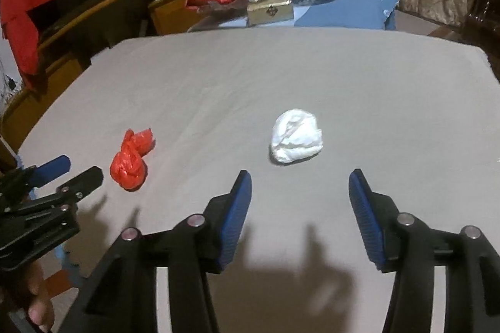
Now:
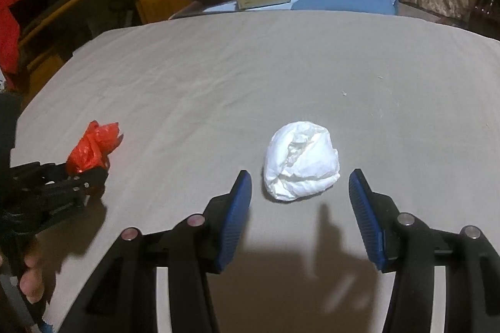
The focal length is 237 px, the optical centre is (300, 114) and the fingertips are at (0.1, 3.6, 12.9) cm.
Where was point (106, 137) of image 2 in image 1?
[143, 142]
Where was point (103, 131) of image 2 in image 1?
[139, 137]
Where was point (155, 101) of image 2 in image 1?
[180, 107]
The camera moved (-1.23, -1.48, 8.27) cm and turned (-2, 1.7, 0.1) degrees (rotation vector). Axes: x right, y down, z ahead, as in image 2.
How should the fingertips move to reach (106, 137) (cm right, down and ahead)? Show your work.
In image 1: (143, 142)
Lens distortion: too large to triangulate
Depth by eye ~ 20.6 cm
Right of the camera ~ -22.6 cm
Down from the camera ~ 2.8 cm
From the fingertips = (right, down, depth) - fingertips = (-22.6, 2.8, 20.6) - (0.1, 3.6, 12.9) = (-22.7, -0.8, 7.7) cm
Would the fingertips close on that exact spot? no
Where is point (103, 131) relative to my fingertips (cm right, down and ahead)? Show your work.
In image 1: (139, 137)
Lens distortion: too large to triangulate
Depth by eye ~ 20.5 cm
Right of the camera ~ -23.1 cm
Down from the camera ~ 2.1 cm
From the fingertips = (right, down, depth) - fingertips = (-23.1, 2.1, 20.5) - (0.1, 3.6, 12.9) = (-23.2, -1.5, 7.6) cm
Would the fingertips close on that exact spot? no
